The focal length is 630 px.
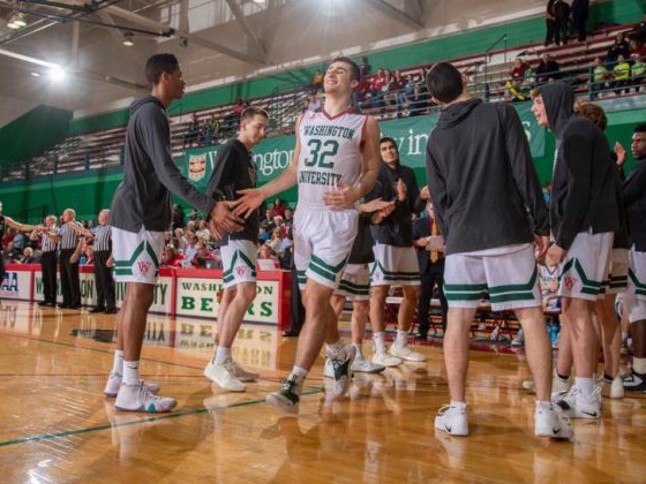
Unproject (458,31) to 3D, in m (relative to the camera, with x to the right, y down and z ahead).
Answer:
(3.90, -6.08, 18.32)

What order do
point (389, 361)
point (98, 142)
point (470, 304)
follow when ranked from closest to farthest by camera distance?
point (470, 304) → point (389, 361) → point (98, 142)

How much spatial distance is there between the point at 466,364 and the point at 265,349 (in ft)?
12.2

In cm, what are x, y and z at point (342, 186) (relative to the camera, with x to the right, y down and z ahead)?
(11, -32, 359)

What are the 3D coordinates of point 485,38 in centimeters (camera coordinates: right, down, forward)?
(453, -571, 1782)

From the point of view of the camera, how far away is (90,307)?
12.9 metres

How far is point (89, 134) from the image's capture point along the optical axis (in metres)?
28.9

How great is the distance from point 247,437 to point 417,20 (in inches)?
717

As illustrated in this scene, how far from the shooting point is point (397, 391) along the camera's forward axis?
4.32 metres

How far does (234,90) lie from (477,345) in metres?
18.1

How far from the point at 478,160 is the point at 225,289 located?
2268 millimetres

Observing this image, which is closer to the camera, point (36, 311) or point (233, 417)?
point (233, 417)

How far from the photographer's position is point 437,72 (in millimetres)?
3336

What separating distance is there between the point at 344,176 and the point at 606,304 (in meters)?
1.97

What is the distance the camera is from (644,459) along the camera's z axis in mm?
2774

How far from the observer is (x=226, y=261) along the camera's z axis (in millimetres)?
4589

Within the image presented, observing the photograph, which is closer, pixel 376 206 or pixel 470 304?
pixel 470 304

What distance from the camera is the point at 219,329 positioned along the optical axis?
4540 millimetres

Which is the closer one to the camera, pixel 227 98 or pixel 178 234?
pixel 178 234

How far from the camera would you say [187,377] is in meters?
4.56

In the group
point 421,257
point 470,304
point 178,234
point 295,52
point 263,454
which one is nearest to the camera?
point 263,454

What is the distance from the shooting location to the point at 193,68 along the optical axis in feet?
82.7

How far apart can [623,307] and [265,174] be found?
41.8ft
